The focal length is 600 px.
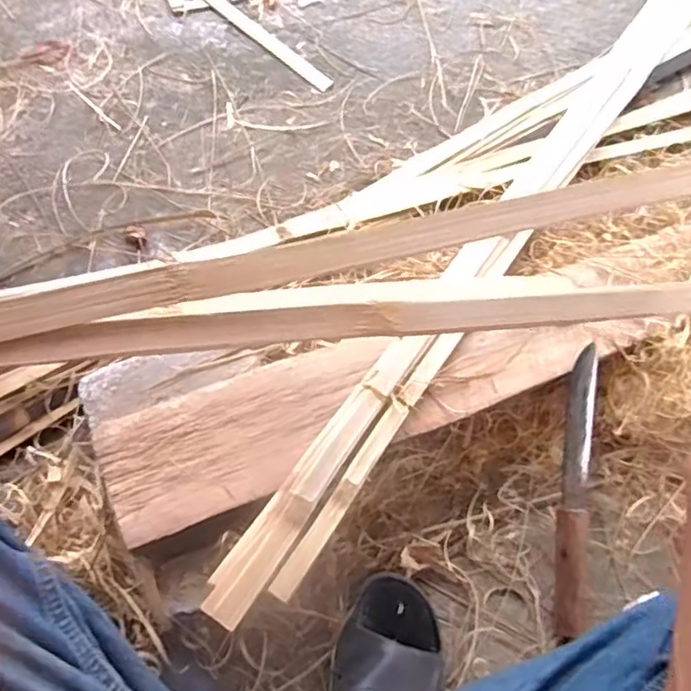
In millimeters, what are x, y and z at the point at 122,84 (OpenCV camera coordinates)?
(-367, -431, 963)

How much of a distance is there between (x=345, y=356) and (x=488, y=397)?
16.1 centimetres

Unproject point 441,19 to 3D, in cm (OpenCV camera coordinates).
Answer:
(17.1, -58.4, 106.9)

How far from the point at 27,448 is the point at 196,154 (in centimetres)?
49.3

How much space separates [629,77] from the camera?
3.126ft

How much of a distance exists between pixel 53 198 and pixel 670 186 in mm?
790

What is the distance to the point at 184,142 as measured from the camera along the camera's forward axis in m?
0.928

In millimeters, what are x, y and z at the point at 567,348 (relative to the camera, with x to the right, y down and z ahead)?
(253, 3, 704)

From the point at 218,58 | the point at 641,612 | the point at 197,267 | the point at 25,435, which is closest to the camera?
the point at 197,267

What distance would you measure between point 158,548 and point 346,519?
0.703 feet

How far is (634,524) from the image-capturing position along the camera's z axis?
722 mm

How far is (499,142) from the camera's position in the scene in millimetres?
927

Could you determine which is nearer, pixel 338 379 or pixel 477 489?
pixel 338 379

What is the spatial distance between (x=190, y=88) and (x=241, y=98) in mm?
87

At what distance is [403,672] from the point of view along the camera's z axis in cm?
62.2

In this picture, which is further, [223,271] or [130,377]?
[130,377]

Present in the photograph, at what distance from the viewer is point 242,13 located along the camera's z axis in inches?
41.42

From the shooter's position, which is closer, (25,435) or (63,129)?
(25,435)

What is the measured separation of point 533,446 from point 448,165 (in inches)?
17.24

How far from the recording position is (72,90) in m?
0.956

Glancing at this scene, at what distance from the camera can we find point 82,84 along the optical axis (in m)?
0.959

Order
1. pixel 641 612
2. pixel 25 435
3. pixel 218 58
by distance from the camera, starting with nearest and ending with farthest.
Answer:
1. pixel 641 612
2. pixel 25 435
3. pixel 218 58

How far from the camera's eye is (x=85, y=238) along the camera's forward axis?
0.842 meters
